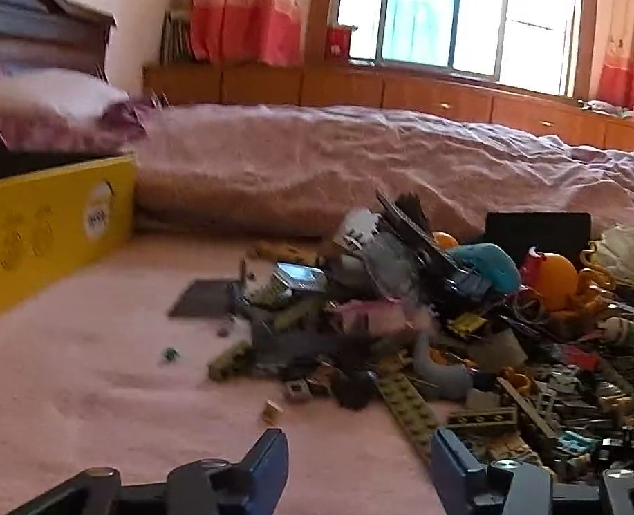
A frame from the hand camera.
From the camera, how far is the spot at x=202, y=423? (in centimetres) The depth is 21.8 cm.
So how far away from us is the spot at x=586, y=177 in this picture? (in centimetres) Maybe 60.6 cm.
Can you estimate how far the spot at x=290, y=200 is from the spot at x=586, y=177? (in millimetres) I'd say 388 mm.
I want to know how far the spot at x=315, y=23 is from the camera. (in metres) Roughly 2.707 m from the viewpoint.
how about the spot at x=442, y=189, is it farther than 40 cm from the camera Yes
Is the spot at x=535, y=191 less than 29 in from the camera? Yes
